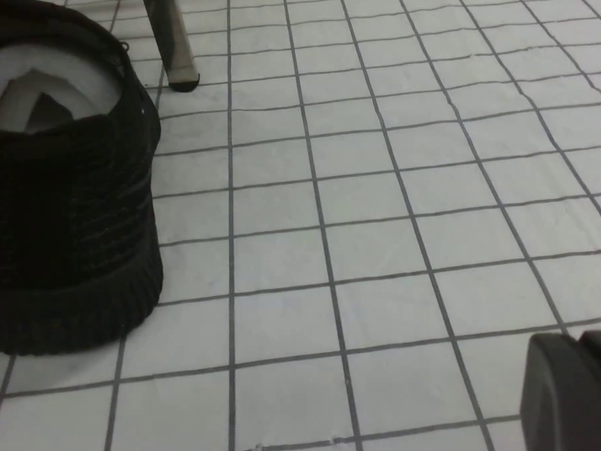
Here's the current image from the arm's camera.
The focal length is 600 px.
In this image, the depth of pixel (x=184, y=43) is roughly 40 cm.
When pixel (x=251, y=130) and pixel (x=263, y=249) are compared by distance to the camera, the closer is pixel (x=263, y=249).
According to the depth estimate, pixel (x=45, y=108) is 31 cm from the camera.
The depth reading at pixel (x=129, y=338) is 28 cm.
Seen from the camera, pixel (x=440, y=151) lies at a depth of 36 cm.
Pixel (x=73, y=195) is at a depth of 24 cm.
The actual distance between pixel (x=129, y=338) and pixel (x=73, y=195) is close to 8 cm.
